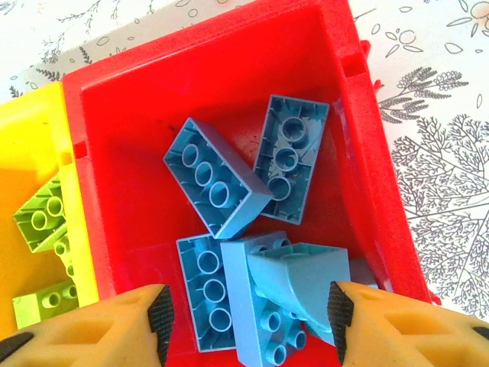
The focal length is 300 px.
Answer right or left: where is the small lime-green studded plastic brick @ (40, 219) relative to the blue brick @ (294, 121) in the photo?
left
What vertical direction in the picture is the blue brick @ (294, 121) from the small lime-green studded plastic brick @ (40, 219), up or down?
up
